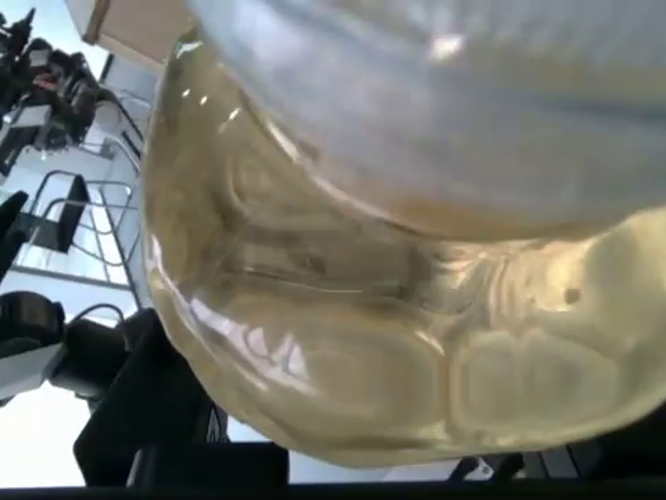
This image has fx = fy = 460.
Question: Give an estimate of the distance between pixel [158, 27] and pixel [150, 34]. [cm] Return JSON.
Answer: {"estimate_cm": 1.6}

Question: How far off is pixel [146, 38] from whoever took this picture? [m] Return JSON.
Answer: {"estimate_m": 0.661}

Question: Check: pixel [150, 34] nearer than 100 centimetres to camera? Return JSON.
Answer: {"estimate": true}

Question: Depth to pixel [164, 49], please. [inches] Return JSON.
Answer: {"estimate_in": 26.7}

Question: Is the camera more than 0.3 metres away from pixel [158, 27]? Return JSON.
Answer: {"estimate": true}

